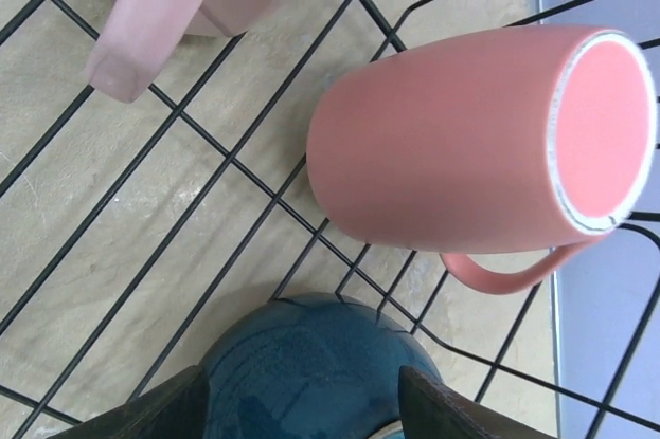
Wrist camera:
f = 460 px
Which direction, right or left, gets the pink mug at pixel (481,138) over to the blue bowl at pixel (303,364)?
Answer: Left
Is the pink mug too wide to fit in a gripper that opens to 20 cm? (Y/N)
Answer: N
Tell me if the pink mug is up or down from the blue bowl at pixel (303,364) in this photo.
Answer: Up
